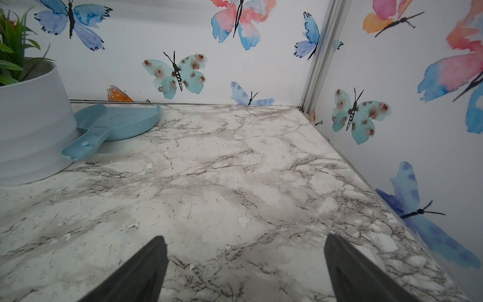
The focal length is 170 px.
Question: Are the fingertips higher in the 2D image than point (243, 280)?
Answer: yes

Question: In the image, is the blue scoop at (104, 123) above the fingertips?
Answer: yes

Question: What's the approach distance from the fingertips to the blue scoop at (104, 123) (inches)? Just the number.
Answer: 9.9

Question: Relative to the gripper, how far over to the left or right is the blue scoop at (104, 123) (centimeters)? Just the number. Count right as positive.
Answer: -27.1

